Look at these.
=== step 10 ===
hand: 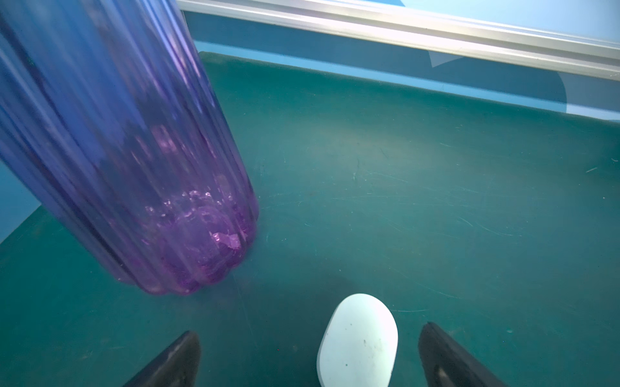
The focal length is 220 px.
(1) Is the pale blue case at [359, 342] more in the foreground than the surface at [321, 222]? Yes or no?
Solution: yes
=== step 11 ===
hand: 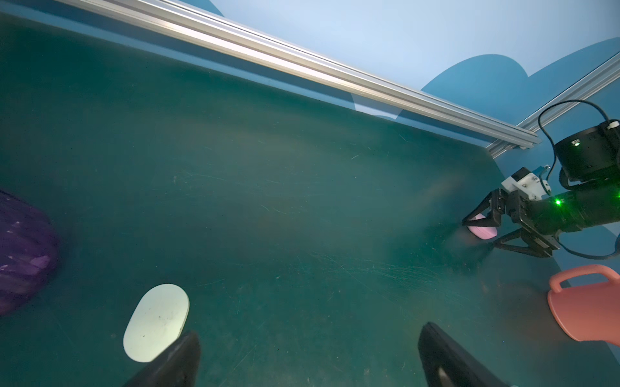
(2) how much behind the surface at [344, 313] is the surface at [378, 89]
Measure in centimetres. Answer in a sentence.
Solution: The surface at [378, 89] is 14.2 cm farther back.
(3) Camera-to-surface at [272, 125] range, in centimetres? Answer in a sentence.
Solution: It's about 37.1 cm away.
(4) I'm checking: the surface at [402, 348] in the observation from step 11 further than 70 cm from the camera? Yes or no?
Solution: no
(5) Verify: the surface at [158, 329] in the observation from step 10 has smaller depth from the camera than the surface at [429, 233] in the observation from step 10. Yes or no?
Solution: yes
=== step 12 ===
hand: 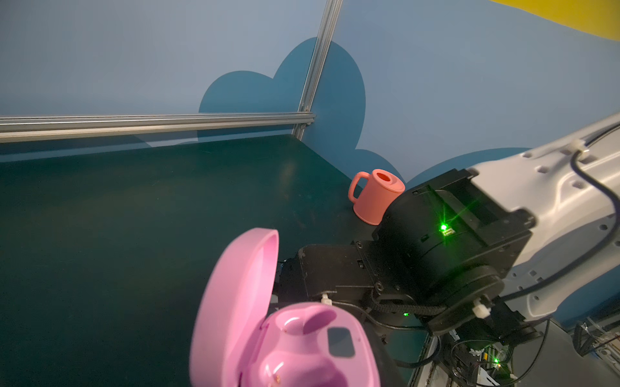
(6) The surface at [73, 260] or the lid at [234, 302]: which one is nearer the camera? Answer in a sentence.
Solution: The lid at [234, 302] is in front.
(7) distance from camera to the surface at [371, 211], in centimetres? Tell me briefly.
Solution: Looks like 57.4 cm.
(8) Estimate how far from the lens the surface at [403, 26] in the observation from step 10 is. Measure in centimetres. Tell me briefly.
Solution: Roughly 26.4 cm from the viewpoint.
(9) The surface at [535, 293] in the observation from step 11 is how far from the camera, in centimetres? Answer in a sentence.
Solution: Its depth is about 45.8 cm.
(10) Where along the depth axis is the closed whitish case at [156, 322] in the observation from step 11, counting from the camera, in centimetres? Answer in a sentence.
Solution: Its depth is about 18.7 cm.
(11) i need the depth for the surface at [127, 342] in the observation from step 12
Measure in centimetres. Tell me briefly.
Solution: Looks like 26.2 cm.
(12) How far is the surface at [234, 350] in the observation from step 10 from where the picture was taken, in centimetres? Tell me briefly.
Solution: 13.7 cm from the camera.
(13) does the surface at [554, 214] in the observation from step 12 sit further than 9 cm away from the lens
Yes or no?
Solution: yes
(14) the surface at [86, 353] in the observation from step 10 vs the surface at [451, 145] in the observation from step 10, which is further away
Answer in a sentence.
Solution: The surface at [451, 145] in the observation from step 10 is the farther one.
